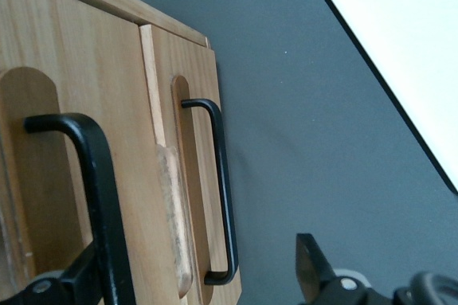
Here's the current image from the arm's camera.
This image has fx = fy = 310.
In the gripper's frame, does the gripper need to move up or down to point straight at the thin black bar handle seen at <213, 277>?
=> down
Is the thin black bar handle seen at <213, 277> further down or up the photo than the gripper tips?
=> down
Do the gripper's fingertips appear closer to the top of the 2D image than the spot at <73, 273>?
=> yes
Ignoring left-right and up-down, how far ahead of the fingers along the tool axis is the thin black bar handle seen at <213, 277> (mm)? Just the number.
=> 113
